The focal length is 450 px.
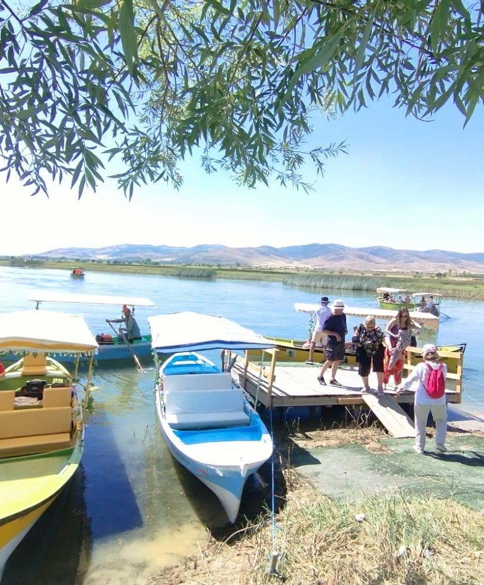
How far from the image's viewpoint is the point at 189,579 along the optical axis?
17.7 feet

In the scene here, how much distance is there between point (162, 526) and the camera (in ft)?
22.7

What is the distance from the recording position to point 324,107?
5408 millimetres

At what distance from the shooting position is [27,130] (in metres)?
2.81

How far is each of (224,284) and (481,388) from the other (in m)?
56.7

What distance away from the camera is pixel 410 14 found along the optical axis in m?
2.66

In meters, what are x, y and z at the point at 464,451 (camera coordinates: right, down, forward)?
(4.00, 2.83, 8.19)

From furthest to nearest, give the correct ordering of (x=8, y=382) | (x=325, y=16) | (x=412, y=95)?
(x=8, y=382) > (x=325, y=16) > (x=412, y=95)

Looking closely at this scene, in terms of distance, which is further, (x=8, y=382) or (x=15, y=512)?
(x=8, y=382)

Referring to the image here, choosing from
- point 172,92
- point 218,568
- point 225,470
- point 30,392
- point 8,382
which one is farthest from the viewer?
point 8,382

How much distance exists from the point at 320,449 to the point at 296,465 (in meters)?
0.87

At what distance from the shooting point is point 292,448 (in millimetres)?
8927

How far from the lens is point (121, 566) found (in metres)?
5.98

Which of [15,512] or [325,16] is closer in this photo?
[325,16]

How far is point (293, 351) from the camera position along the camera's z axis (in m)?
14.2

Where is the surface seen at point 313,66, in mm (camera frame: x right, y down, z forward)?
(295, -930, 1760)

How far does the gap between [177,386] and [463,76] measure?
25.2ft

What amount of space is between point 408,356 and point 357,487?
6.16 meters

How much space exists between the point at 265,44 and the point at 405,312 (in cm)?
771

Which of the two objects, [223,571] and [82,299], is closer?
[223,571]

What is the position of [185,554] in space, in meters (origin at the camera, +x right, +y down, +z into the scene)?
(-0.72, 3.38, 6.21)

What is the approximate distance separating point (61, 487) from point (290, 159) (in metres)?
5.11

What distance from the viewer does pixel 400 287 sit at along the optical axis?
6019 cm
